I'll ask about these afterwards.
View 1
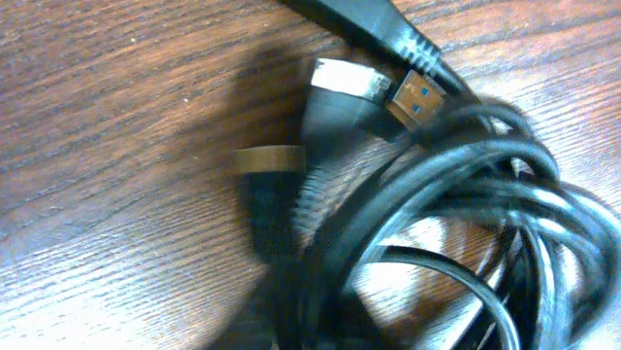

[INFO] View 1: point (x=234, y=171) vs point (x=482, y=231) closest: Point (x=234, y=171)
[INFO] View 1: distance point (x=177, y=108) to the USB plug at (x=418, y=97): 6.9 centimetres
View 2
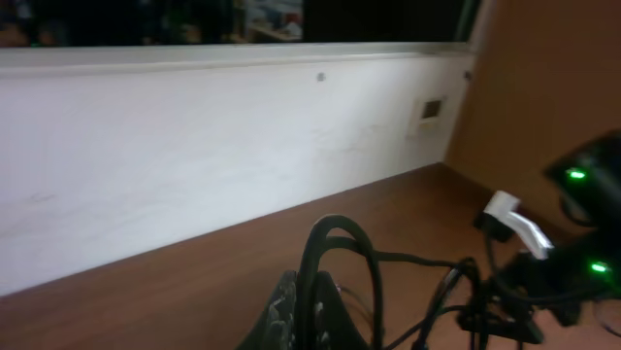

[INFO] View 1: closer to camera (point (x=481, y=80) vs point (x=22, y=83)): Point (x=22, y=83)
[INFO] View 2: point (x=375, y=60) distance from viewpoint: 74.0 centimetres
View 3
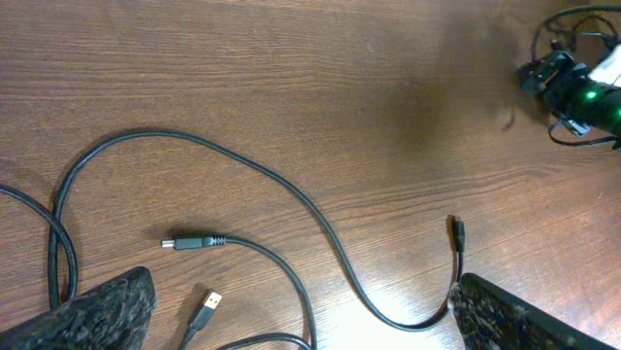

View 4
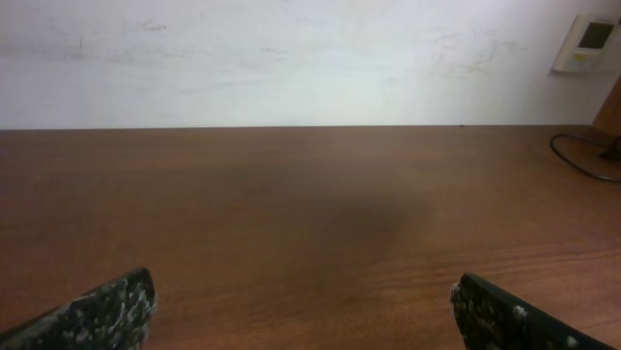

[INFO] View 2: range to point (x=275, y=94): 64.1 centimetres
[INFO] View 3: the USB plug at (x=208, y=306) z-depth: 26.1 centimetres
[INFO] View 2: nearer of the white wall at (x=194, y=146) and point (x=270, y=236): The white wall at (x=194, y=146)
